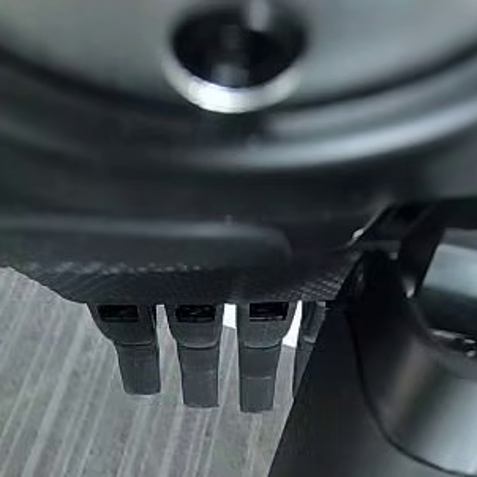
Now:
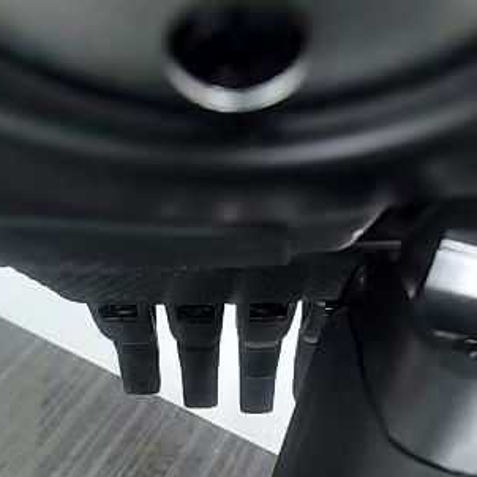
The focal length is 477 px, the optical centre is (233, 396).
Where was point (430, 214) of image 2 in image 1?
on the gripper
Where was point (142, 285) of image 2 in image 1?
on the gripper
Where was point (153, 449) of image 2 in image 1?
out of view
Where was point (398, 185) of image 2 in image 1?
on the gripper
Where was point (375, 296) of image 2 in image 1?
on the gripper
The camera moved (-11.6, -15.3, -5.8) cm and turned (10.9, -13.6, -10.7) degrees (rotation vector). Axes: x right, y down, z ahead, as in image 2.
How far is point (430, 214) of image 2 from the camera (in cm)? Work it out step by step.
In image 1: it moves with the camera, so can't triangulate
Depth ≈ 5.7 cm
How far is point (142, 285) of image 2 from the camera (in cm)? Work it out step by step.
In image 1: it moves with the camera, so can't triangulate
Depth ≈ 9.4 cm
